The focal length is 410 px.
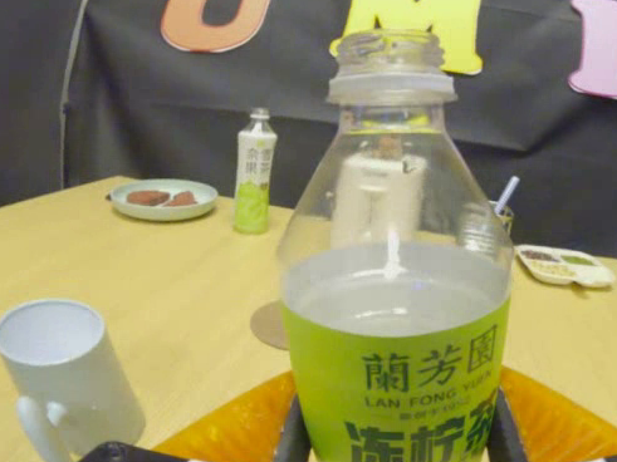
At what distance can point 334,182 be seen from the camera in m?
0.098

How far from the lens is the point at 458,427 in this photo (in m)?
0.094

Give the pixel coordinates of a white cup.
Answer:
(64, 376)

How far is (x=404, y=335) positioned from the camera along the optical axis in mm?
86

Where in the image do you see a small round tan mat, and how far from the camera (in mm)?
(272, 325), 392 mm

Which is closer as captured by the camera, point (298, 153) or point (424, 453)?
point (424, 453)

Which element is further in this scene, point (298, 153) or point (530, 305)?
point (298, 153)

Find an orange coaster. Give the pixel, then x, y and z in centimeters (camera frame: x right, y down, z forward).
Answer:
(234, 432), at (-2.5, 6.7, 10.4)

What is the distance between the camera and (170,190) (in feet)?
2.738

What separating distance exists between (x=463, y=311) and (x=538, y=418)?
0.171ft

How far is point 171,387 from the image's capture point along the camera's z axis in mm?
289

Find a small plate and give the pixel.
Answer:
(163,200)

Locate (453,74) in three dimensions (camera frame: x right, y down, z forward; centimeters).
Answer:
(28.2, -36.8, 73.0)

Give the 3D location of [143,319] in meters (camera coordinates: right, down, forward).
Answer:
(-0.173, 0.103, 0.382)

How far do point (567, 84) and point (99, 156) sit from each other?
1159 millimetres

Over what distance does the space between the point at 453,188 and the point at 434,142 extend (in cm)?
1.4

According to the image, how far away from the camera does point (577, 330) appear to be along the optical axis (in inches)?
14.51

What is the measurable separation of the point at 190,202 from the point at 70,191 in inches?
14.50

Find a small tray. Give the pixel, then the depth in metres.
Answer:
(567, 265), 0.521 metres

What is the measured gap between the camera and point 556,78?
65.2 centimetres

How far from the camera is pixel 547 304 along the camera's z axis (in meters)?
0.432

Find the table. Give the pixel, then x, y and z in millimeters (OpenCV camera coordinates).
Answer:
(140,274), at (-217, 64, 480)
